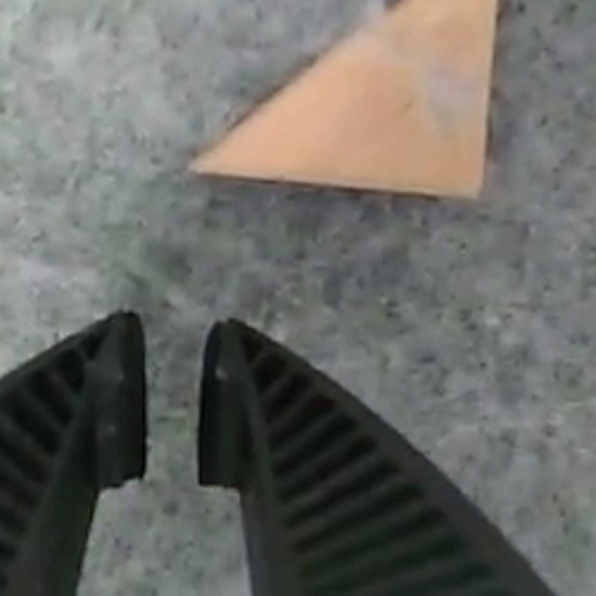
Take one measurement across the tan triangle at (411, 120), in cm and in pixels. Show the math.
Physical size ≈ 2.5 cm
Opposite edges: (344, 37), (473, 198)
Size in pixels = √((473 - 344)² + (198 - 37)²) = 206 px
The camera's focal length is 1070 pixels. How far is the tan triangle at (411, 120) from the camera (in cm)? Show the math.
Distance = focal length · physical size / size in pixels = 1070 · 2.5 / 206 = 13.0 cm
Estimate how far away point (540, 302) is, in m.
0.142
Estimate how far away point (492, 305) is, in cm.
14.1
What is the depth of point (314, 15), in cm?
13.6
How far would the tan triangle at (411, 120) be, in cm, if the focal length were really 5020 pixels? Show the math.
Distance = focal length · physical size / size in pixels = 5020 · 2.5 / 206 = 60.9 cm
